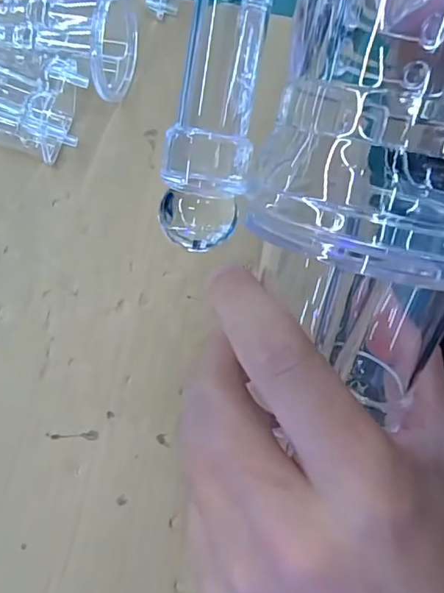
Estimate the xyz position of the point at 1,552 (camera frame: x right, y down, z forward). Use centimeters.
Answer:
(-10.5, 12.0, 23.0)

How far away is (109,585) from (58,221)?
0.197 m

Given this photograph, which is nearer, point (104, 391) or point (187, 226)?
point (187, 226)

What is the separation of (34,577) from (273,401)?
7.00 inches

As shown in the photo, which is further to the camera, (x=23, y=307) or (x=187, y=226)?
(x=23, y=307)

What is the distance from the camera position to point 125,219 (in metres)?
0.300

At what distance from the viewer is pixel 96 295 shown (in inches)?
11.01

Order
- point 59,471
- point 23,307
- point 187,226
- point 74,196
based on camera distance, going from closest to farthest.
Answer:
point 187,226 < point 59,471 < point 23,307 < point 74,196

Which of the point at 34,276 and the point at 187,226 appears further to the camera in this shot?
the point at 34,276

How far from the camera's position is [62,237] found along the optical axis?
0.947ft

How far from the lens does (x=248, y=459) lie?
0.132 m

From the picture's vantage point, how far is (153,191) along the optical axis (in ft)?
1.015

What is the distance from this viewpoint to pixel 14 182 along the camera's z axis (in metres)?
0.298

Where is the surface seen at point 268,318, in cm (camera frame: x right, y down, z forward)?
(1.1, 0.5, 12.8)

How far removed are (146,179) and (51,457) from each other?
0.576 ft

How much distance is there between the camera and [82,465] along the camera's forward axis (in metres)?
0.249

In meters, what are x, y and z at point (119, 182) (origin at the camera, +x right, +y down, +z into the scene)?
(-0.067, -0.075, 0.310)

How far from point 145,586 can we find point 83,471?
0.195ft

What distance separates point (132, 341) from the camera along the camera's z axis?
274 millimetres

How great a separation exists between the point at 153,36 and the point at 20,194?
15.9cm

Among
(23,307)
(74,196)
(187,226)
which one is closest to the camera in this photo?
(187,226)

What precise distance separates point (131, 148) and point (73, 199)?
5.3 cm

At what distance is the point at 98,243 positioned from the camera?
28.9 cm
